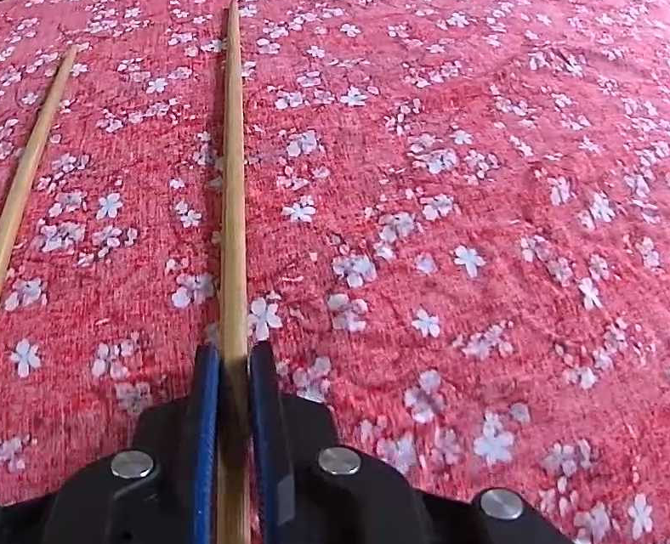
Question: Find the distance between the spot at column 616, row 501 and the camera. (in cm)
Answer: roughly 11.3cm

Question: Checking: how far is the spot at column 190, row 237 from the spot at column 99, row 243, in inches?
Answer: roughly 1.1in

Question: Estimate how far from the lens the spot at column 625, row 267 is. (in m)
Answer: roughly 0.161m

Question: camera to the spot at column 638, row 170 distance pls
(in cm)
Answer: roughly 19.2cm

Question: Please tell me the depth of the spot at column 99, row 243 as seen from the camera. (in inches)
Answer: roughly 5.8in

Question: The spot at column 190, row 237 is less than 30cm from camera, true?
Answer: yes

